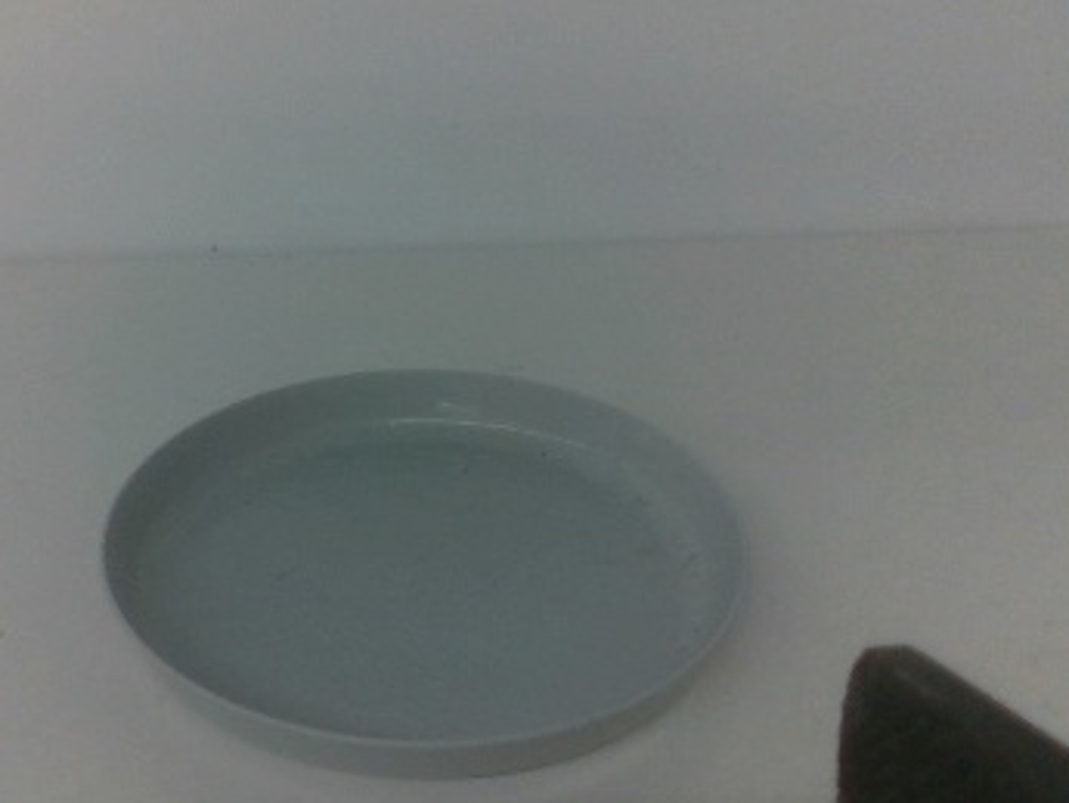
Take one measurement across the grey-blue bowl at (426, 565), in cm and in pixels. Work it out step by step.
Physical span ~ 18.1 cm
Edge pixels: (106, 573), (742, 573)
Span in the image = 742 - 106 = 636 px
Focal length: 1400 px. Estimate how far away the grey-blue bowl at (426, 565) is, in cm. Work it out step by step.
Distance = focal length * physical span / span in the image = 1400 * 18.1 / 636 = 39.8 cm
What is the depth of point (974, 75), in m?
0.612
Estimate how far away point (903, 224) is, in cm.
64.6
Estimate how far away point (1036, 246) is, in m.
0.624
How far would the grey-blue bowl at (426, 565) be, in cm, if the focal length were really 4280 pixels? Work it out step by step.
Distance = focal length * physical span / span in the image = 4280 * 18.1 / 636 = 121.8 cm
